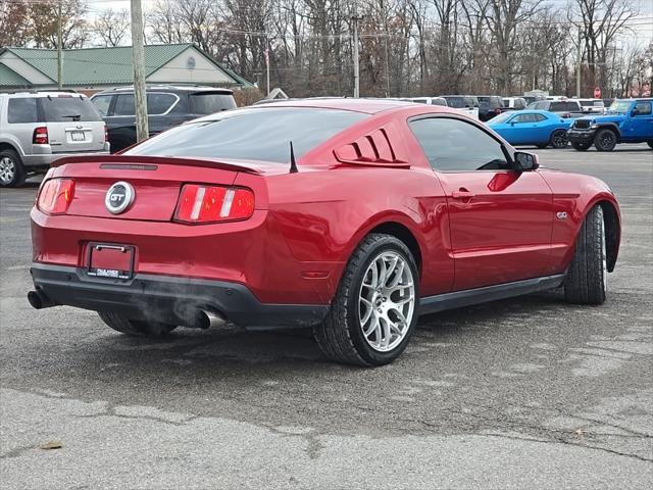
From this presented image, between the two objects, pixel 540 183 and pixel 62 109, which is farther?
pixel 62 109

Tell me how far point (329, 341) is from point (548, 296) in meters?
2.86

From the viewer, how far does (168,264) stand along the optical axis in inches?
198

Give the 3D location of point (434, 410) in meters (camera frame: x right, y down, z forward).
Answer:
(0.49, 0.75, 4.68)

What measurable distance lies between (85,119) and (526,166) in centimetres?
1414

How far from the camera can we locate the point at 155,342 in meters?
6.20

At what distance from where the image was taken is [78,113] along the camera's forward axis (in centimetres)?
1944

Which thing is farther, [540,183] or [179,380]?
[540,183]

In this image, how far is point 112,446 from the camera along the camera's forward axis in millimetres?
4211

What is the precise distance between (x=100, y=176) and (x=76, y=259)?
0.45 m

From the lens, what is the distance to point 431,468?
3.92 m

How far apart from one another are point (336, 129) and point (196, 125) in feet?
3.33

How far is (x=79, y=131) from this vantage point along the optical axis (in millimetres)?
19250

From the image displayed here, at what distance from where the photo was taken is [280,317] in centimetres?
511

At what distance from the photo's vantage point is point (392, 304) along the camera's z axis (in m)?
5.60

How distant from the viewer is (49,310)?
23.9ft

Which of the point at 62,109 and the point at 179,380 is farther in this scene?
the point at 62,109

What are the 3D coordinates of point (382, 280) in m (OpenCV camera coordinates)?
(0.30, 0.19, 5.54)

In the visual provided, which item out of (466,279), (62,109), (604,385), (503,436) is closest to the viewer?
(503,436)

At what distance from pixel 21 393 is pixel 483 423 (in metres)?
2.24

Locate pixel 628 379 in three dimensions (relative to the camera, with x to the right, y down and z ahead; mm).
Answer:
(1533, 682, 5266)

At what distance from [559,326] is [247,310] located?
8.21 ft

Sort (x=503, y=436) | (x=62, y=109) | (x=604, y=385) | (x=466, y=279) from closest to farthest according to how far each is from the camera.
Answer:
(x=503, y=436) → (x=604, y=385) → (x=466, y=279) → (x=62, y=109)
